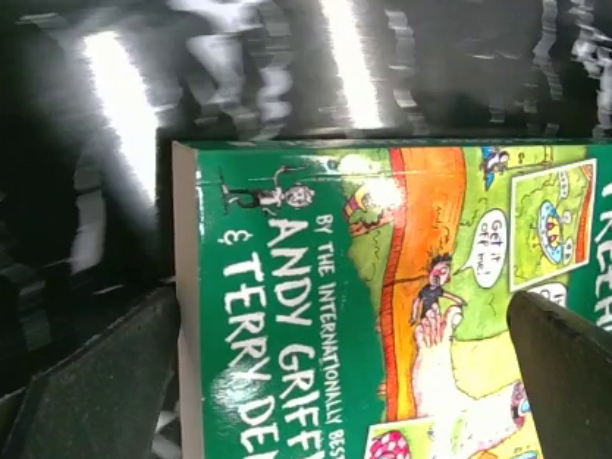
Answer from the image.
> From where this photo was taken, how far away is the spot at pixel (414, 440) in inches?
6.9 inches
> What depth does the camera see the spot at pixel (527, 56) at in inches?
7.4 inches
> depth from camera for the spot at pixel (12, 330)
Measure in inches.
5.6 inches
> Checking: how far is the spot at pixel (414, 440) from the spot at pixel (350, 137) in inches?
3.7 inches
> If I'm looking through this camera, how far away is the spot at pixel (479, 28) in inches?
6.9 inches
